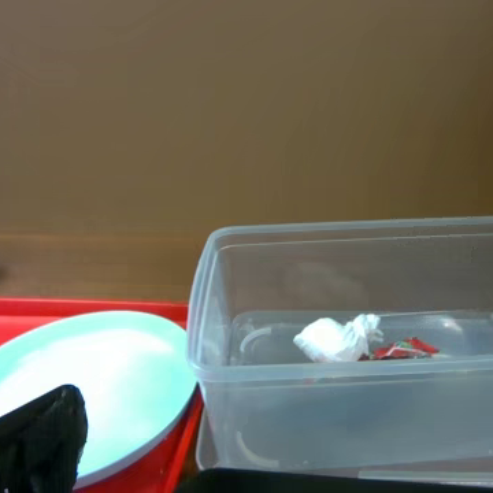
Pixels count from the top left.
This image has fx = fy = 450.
Is the plate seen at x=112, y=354 on the left or right of the gripper as seen in the photo?
[A] right [B] left
Answer: B
So is the white tissue wad left of the fingers, or right of them?
[A] left [B] right
Answer: B
how far in front of the tool tip is the white tissue wad, along the approach
[A] 2.5 inches [B] 16.5 inches [C] 8.8 inches [D] 4.7 inches
Answer: C
